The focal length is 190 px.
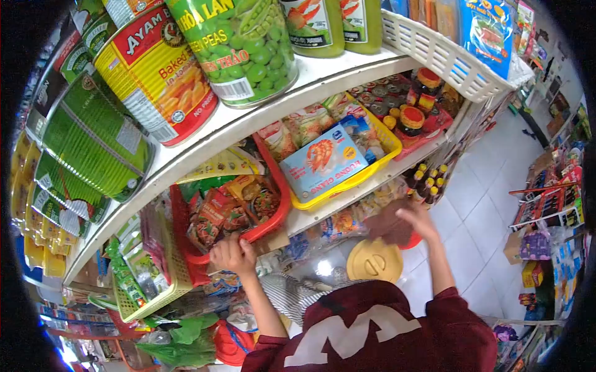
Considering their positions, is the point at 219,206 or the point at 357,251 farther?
the point at 357,251

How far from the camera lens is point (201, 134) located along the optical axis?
13.2 cm

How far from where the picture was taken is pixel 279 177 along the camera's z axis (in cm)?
41.5

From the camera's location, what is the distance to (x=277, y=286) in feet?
2.18

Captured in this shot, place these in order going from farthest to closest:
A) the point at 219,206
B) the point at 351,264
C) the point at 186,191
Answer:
the point at 351,264 → the point at 186,191 → the point at 219,206

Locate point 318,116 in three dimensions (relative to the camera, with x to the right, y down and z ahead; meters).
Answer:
(0.037, -0.187, 0.485)

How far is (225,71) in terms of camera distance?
0.11m

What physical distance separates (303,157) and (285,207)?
0.12 metres

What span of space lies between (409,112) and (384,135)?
0.10 meters

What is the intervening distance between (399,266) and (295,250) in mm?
639

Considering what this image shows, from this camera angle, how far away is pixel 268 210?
1.453ft

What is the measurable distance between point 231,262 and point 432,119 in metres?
0.65

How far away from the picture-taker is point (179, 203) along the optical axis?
444 millimetres

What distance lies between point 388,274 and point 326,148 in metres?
0.87

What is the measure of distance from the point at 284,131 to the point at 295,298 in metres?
0.53

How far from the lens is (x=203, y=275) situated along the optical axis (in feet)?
1.31

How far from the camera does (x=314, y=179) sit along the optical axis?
16.55 inches

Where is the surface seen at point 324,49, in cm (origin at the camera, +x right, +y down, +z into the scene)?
(2.0, -13.8, 15.6)

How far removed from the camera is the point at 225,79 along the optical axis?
0.11 metres

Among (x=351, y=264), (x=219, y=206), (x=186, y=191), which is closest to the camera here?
(x=219, y=206)

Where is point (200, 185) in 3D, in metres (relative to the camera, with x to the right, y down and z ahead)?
(-0.275, -0.005, 0.452)
